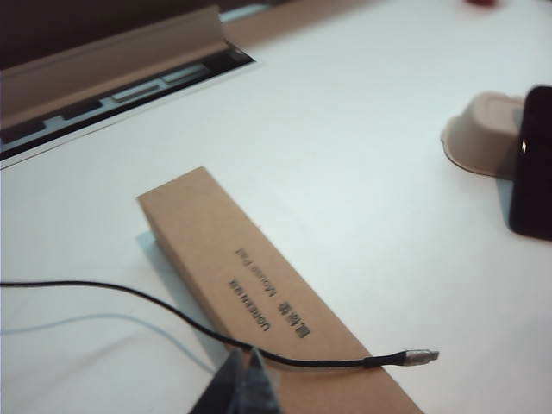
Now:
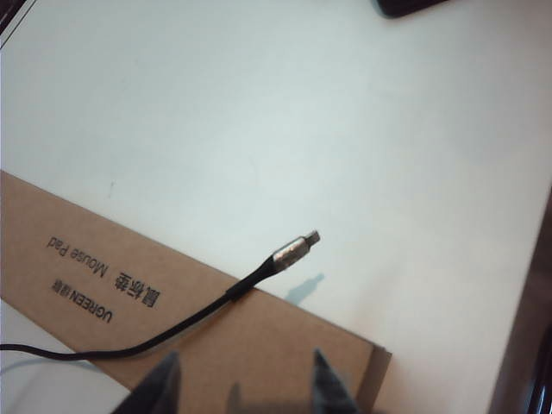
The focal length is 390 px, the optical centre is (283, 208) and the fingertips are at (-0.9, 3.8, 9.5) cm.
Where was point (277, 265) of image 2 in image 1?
[406, 360]
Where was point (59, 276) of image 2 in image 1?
[237, 278]
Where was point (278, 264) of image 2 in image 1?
[407, 360]
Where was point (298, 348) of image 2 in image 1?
out of view
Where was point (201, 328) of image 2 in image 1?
[334, 373]
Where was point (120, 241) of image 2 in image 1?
[291, 280]
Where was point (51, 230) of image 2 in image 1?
[241, 243]
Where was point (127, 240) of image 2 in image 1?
[296, 281]
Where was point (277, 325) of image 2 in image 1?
[391, 402]
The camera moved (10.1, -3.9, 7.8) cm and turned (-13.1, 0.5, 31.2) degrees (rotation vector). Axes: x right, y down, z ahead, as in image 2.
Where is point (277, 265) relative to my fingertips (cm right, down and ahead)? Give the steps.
Match in image 1: (406, 360)
Lens distortion: small
Without the rotation = (406, 360) rotated by (13.1, -0.5, -31.2) degrees = (433, 189)
Shift in x = 433 - 277 = 156 px
Pixels from centre = 433 - 283 = 150 px
Depth = (focal length * move right - pixels from centre * move ahead) / shift = (390 * 10.1 - 150 * 7.8) / 156 = (3939 - 1170) / 156 = 2769 / 156 = 17.8 cm
Right of the camera = (x - centre x) * depth / focal length = (277 - 283) * 17.8 / 390 = -0.3 cm
Down from the camera = (y - centre y) * depth / focal length = (265 - 208) * 17.8 / 390 = 2.6 cm
From the fingertips = (right, down, depth) - fingertips = (-0.3, 2.6, 17.8) - (-0.9, 3.8, 9.5) = (0.6, -1.2, 8.3) cm
If I closed now, would that point be between the fingertips? no
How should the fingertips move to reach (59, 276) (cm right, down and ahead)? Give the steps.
Match in image 1: (237, 278)
Lens distortion: small
Without the rotation = (237, 278) rotated by (13.1, -0.5, -31.2) degrees = (253, 207)
Shift in x = 253 - 59 = 194 px
Pixels from centre = 253 - 283 = -30 px
Depth = (focal length * move right - pixels from centre * move ahead) / shift = (390 * 10.1 - (-30) * 7.8) / 194 = (3939 - (-234)) / 194 = 4173 / 194 = 21.5 cm
Right of the camera: about -12.2 cm
Down from the camera: about 3.7 cm
From the fingertips = (right, down, depth) - fingertips = (-12.2, 3.7, 21.5) - (-0.9, 3.8, 9.5) = (-11.3, -0.1, 12.0) cm
If I closed now, would that point be between the fingertips? no
